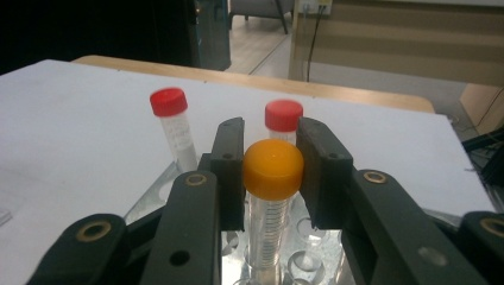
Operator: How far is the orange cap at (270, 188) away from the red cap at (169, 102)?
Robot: Roughly 9.3 cm.
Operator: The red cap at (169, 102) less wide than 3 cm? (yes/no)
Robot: yes
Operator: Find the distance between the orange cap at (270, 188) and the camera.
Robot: That's 8.5 cm.
